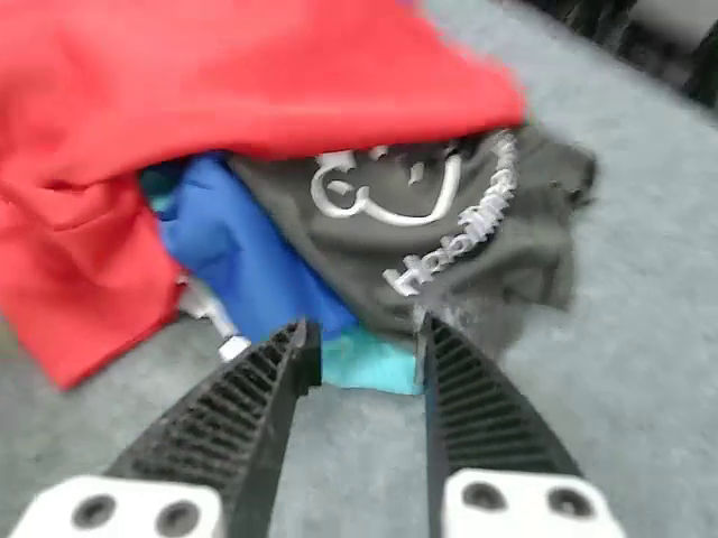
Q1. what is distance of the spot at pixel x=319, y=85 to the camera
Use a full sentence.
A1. Measured from the camera, the spot at pixel x=319, y=85 is 270 millimetres away.

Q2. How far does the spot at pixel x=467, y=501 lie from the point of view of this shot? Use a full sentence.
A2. The picture puts the spot at pixel x=467, y=501 at a depth of 77 millimetres.

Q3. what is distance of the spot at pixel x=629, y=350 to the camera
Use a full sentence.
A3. In this image, the depth of the spot at pixel x=629, y=350 is roughly 296 millimetres.

